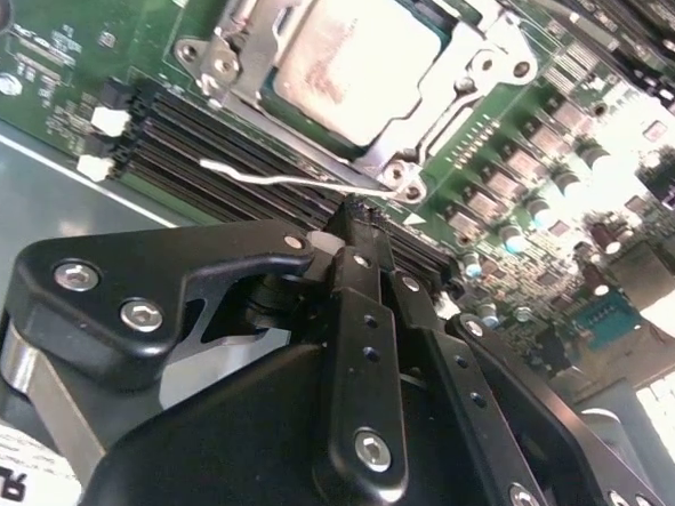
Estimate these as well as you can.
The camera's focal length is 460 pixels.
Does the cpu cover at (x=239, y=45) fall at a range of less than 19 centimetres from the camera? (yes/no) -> yes
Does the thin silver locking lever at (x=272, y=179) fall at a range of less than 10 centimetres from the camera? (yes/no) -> no
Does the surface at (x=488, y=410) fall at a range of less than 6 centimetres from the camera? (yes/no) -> no
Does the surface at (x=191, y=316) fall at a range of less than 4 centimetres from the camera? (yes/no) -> no
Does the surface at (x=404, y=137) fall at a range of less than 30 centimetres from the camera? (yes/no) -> yes
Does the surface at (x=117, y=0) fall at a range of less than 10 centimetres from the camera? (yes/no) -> no
